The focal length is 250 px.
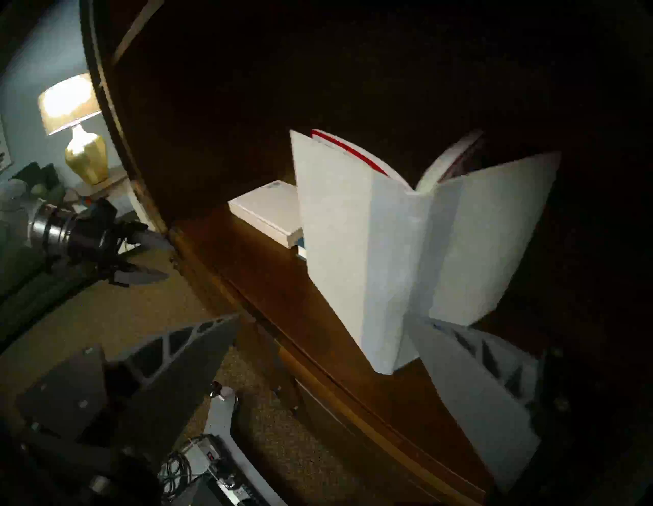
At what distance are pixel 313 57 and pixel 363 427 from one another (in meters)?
0.557

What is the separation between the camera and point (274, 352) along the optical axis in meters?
0.368

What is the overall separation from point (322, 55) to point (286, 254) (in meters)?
0.358

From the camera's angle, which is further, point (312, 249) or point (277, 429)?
point (277, 429)

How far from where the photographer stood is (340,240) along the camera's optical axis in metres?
0.269

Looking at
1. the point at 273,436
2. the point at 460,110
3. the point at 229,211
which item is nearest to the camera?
the point at 460,110

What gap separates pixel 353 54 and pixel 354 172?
0.919 ft

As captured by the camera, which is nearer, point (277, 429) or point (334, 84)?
point (334, 84)

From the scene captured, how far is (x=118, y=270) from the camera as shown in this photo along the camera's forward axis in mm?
344

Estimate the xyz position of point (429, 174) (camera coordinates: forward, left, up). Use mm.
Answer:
(185, -82, 59)

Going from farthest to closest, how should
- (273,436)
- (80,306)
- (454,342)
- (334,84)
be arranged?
(80,306) → (273,436) → (334,84) → (454,342)

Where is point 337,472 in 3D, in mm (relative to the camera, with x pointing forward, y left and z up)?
(751, -55, -769)

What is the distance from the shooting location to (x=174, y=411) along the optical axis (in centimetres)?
6.5

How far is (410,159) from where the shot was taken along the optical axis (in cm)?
38.1

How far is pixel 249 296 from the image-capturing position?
1.333 ft

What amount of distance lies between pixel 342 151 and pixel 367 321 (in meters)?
0.179

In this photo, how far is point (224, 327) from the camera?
9.5 cm

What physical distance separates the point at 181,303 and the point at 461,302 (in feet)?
5.039

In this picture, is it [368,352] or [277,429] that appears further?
[277,429]

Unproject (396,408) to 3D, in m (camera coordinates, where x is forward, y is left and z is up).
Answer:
(0.258, -0.083, -0.176)

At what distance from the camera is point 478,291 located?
0.884 ft

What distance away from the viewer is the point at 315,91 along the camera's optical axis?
1.441 ft

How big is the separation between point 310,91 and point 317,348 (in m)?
0.449
